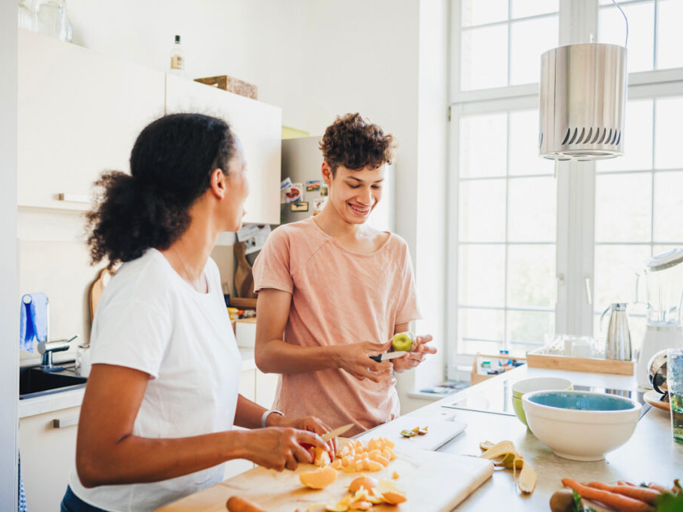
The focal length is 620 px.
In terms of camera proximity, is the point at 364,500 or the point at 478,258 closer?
the point at 364,500

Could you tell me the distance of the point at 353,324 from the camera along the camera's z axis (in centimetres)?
161

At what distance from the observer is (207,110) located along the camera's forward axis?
4.05 feet

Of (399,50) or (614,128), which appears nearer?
(614,128)

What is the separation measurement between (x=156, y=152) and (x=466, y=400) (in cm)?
116

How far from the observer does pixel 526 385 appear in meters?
1.54

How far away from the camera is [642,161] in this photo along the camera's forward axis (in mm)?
3324

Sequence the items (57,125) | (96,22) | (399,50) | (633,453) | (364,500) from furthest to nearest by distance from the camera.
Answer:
(399,50)
(96,22)
(57,125)
(633,453)
(364,500)

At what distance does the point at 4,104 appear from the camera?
165 cm

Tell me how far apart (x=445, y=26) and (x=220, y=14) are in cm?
137

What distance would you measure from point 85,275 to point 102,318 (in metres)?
1.92

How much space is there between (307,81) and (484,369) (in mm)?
2085

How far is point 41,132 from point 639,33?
2996 millimetres

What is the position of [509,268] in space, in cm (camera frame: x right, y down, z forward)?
(100, 7, 370)

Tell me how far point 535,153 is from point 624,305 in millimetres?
1617

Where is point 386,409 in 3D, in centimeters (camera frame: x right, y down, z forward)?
(12, 40, 162)

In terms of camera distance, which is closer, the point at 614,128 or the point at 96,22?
the point at 614,128

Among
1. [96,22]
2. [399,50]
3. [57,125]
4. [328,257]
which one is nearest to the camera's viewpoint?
[328,257]

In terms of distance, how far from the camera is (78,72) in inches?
91.7

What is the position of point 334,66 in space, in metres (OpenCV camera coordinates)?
(-0.04, -1.17, 3.83)

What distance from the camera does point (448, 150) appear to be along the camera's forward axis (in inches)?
153

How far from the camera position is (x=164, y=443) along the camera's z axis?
93 cm

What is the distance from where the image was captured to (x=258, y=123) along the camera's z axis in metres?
3.23
